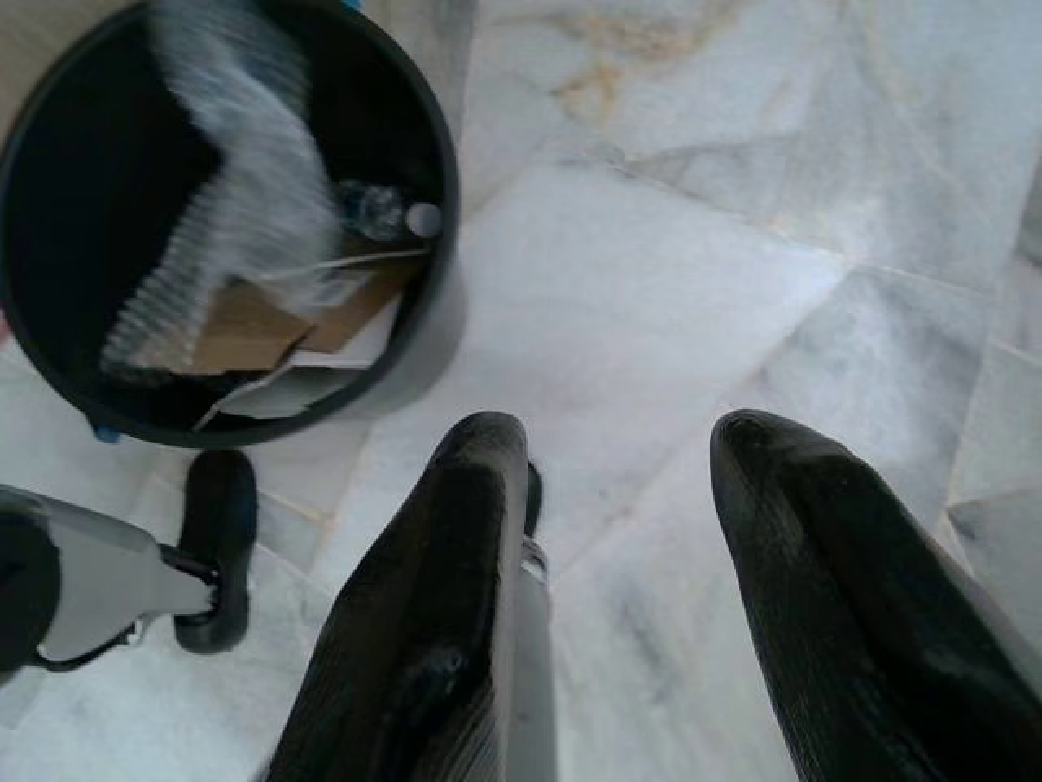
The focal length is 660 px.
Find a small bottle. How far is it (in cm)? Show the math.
Position in the image: (375, 210)
Edges: (383, 240), (391, 187)
Span in the image = √((391 − 383)² + (240 − 187)²) = 54 px
True span ≈ 4.1 cm
Distance from the camera = focal length × true span / span in the image = 660 × 4.1 / 54 = 50.1 cm
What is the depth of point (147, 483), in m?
0.71
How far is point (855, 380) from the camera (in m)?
0.63
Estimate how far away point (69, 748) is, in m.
0.67
